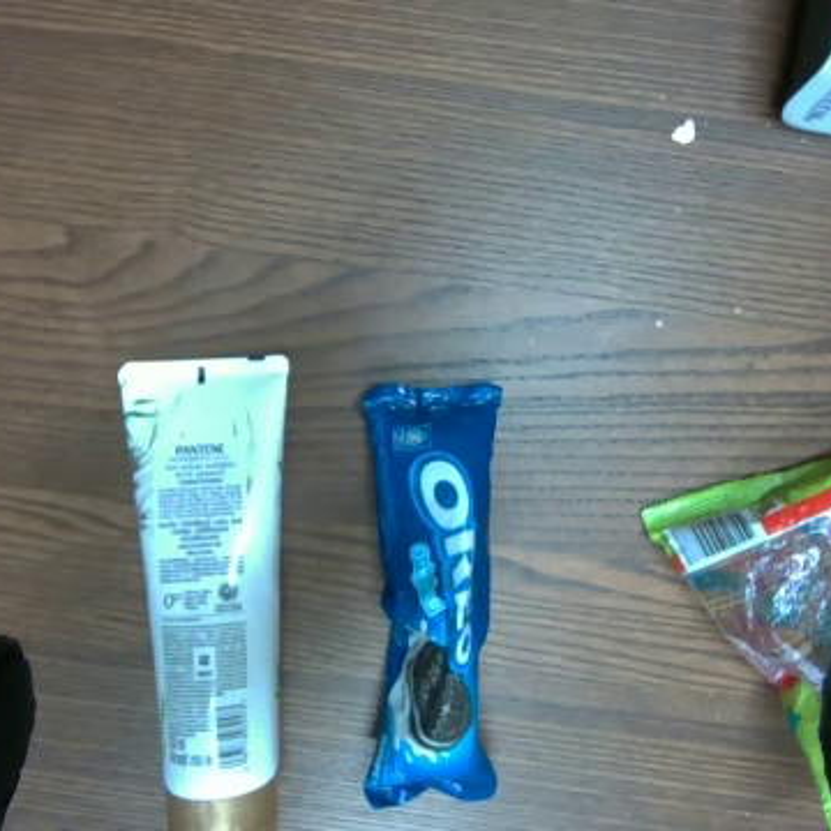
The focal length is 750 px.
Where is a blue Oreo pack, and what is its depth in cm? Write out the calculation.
Position in the image: (430, 425)
Opposite edges: (431, 389), (433, 786)
Apparent size = √((433 - 431)² + (786 - 389)²) = 397 px
Physical size ≈ 17.5 cm
Distance = focal length × physical size / apparent size = 750 × 17.5 / 397 = 33.1 cm
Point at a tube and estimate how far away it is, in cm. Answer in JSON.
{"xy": [206, 405], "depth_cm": 33.8}
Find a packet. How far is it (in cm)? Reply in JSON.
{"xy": [811, 550], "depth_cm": 34.5}
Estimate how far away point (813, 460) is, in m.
0.359
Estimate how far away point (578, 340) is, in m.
0.353
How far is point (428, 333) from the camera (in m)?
0.351
